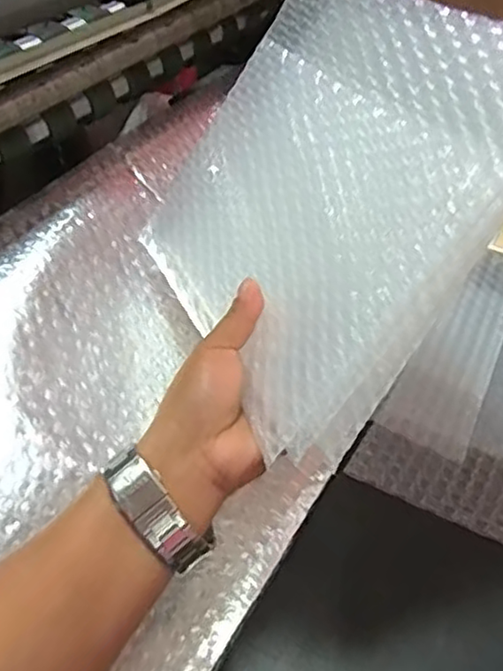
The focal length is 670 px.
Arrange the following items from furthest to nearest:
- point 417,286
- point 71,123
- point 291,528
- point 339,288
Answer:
point 71,123 > point 291,528 > point 339,288 > point 417,286

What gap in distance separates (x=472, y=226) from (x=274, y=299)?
12.8 cm

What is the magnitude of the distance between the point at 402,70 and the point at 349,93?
37 millimetres

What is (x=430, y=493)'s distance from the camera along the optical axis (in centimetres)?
46.7

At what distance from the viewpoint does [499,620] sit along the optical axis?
397mm

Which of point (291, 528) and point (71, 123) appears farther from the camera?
point (71, 123)

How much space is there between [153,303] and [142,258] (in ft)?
0.148

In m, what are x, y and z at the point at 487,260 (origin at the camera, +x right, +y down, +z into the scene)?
(0.220, -0.069, 0.606)

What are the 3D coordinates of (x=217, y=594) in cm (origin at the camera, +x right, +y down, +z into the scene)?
(-2.0, 15.5, 41.7)

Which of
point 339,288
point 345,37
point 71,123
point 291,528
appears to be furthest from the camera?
point 71,123

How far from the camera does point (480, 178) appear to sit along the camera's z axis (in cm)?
29.1

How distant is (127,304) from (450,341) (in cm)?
26.0

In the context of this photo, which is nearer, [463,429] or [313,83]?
[313,83]

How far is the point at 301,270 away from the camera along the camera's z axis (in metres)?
0.374

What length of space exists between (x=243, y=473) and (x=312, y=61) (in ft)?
0.852

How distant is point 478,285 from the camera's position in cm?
58.3

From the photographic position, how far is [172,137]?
625 millimetres

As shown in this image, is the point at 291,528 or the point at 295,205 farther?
the point at 291,528

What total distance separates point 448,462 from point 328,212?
0.710ft

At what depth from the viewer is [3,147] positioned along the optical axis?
0.553 meters

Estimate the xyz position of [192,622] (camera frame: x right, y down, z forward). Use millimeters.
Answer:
(-34, 166, 405)

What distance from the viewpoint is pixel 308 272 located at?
1.209 ft

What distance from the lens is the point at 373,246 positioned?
0.327 meters
